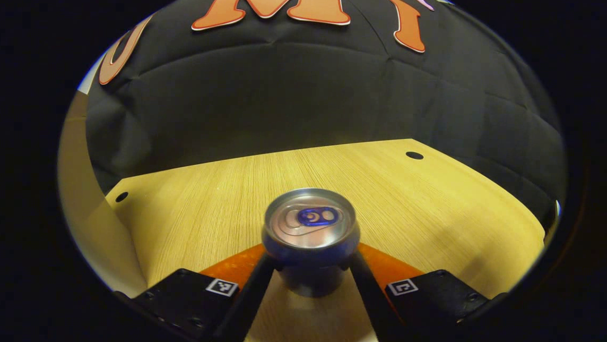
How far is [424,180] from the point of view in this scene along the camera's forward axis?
0.976 ft

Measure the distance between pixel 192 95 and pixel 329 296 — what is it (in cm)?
47.4

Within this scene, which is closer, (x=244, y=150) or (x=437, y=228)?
(x=437, y=228)

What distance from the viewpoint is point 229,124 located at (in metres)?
0.370

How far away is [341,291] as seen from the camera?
129mm

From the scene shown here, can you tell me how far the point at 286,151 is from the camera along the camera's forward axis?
45.5 cm

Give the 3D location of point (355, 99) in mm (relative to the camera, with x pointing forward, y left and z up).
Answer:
(393, -133, 212)

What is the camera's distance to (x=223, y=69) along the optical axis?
27.8 centimetres

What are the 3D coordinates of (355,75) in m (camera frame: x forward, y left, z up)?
(0.348, -0.128, 0.271)

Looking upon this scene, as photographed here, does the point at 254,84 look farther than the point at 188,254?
Yes

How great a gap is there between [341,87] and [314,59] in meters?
0.106

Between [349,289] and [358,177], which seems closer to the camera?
[349,289]

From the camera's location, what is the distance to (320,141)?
460 millimetres

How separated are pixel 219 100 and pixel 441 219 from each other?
514 mm

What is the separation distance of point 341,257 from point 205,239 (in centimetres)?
20.2

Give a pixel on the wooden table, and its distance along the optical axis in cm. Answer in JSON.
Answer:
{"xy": [210, 201], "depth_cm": 27.5}

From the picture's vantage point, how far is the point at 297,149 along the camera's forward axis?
460 mm

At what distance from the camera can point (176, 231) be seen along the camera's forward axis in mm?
201

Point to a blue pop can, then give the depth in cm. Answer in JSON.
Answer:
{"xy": [310, 227], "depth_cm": 9.6}
